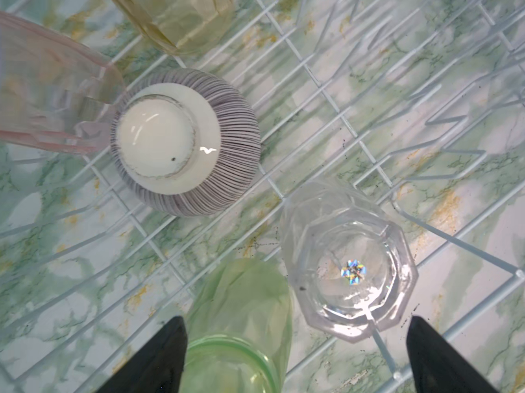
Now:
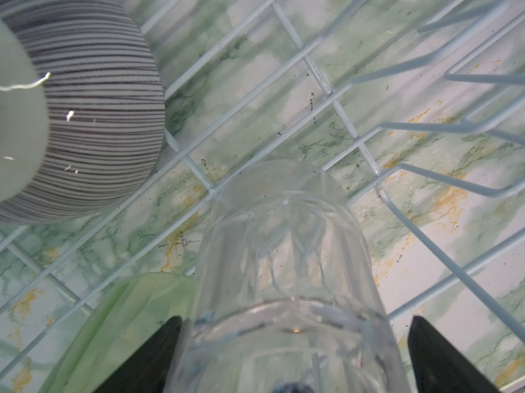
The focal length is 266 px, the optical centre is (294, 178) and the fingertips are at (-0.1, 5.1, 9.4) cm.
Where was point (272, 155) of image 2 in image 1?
[319, 179]
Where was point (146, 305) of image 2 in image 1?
[237, 280]
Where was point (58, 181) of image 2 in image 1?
[215, 181]
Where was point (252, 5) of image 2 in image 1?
[309, 91]
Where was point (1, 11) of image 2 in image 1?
[207, 99]
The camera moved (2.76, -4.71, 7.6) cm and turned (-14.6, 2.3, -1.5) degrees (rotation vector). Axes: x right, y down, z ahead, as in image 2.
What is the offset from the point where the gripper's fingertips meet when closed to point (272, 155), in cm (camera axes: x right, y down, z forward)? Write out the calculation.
Match in image 1: (319, 179)
Lens distortion: small
Without the rotation = (319, 179) rotated by (14.6, -2.3, 1.5) degrees = (310, 110)
Parallax in y = 110 - 155 = -45 px
Pixels from centre = 110 - 178 = -68 px
Depth = (focal length * move down - pixels from centre * move ahead) / parallax = (266 * (-4.71) - (-68) * 7.6) / (-45) = (-1252.86 - (-516.8)) / (-45) = -736.06 / (-45) = 16.4 cm
Right of the camera = (x - centre x) * depth / focal length = (272 - 294) * 16.4 / 266 = -1.4 cm
Down from the camera = (y - centre y) * depth / focal length = (155 - 178) * 16.4 / 266 = -1.4 cm
Offset = (right, down, depth) - fingertips = (-1.4, -1.4, 16.4) - (-0.1, 5.1, 9.4) = (-1.3, -6.5, 7.0) cm
Would the fingertips close on that exact spot? no
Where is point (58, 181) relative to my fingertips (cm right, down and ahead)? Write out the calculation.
Match in image 1: (215, 181)
Lens distortion: small
Without the rotation = (215, 181) rotated by (14.6, -2.3, 1.5) degrees = (201, 109)
Parallax in x = 201 - 58 = 143 px
Pixels from centre = 201 - 294 = -93 px
Depth = (focal length * move right - pixels from centre * move ahead) / parallax = (266 * 2.76 - (-93) * 7.6) / 143 = (734.16 - (-706.8)) / 143 = 1440.96 / 143 = 10.1 cm
Right of the camera = (x - centre x) * depth / focal length = (58 - 294) * 10.1 / 266 = -9.0 cm
Down from the camera = (y - centre y) * depth / focal length = (181 - 178) * 10.1 / 266 = 0.1 cm
Offset = (right, down, depth) - fingertips = (-9.0, 0.1, 10.1) - (-0.1, 5.1, 9.4) = (-8.9, -5.0, 0.7) cm
Would the fingertips close on that exact spot? no
